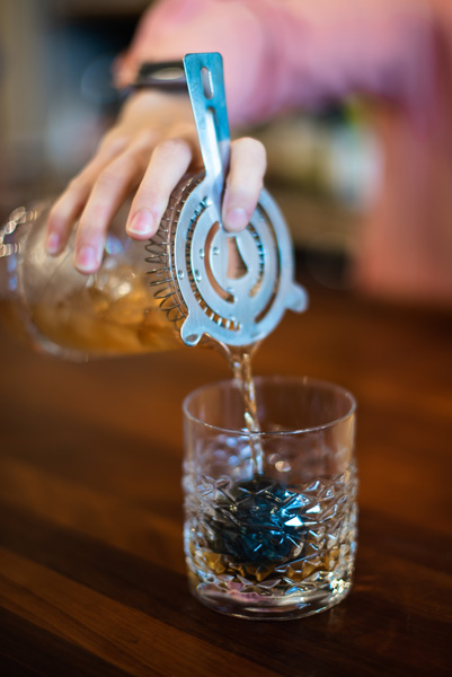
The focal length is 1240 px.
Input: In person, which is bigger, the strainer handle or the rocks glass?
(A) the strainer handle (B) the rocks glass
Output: B
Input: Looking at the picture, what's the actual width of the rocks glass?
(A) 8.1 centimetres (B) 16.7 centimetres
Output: A
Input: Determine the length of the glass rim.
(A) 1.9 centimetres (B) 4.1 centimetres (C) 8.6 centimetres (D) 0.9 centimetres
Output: C
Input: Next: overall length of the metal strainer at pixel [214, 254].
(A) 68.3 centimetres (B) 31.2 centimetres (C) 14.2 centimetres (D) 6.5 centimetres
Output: C
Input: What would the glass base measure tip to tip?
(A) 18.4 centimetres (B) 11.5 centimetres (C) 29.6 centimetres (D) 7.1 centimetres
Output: D
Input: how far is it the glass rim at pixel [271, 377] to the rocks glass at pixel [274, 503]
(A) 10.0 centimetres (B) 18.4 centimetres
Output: A
